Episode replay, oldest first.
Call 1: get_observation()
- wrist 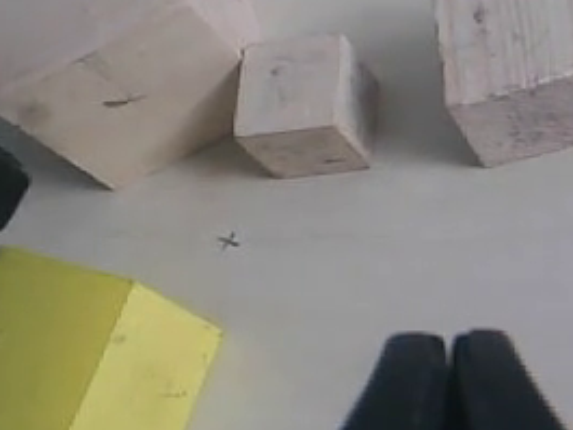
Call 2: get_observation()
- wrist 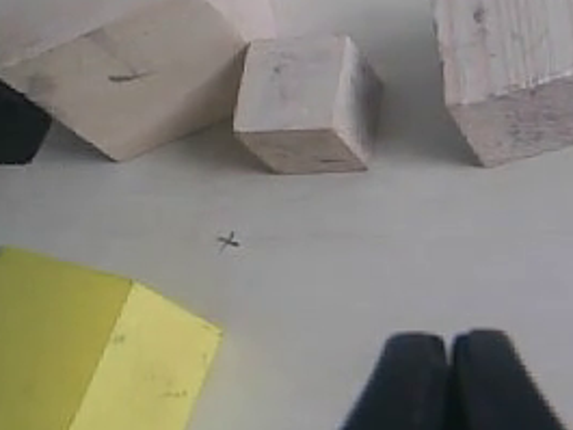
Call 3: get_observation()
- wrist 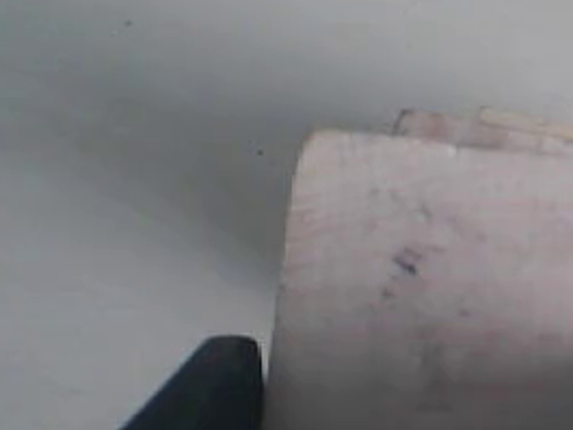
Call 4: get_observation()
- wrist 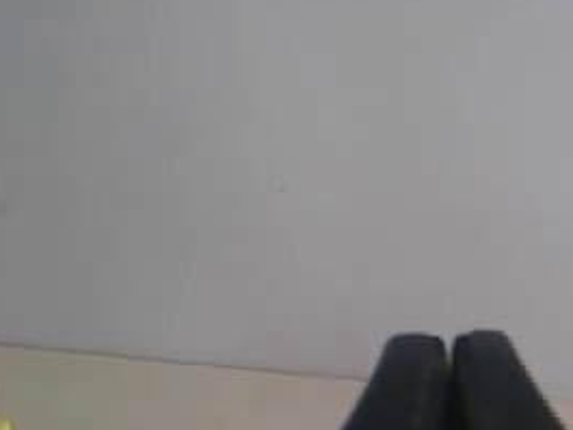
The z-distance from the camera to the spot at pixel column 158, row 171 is 82.0cm.
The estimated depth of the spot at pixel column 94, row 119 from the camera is 81.4cm.
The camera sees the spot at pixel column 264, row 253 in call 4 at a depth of 82.6cm.
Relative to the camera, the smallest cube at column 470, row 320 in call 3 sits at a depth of 11.4cm.
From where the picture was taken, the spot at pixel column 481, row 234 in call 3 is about 11.4cm away.
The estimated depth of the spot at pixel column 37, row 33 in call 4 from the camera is 79.5cm.
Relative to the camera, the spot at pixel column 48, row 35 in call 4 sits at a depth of 79.3cm.
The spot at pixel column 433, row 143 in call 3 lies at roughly 11.7cm from the camera.
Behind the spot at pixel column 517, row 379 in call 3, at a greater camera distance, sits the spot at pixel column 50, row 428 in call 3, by 29.7cm.
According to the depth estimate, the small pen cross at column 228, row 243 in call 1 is 42.0cm from the camera.
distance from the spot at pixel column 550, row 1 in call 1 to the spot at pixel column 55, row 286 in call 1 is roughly 18.8cm
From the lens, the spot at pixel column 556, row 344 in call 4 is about 78.8cm away.
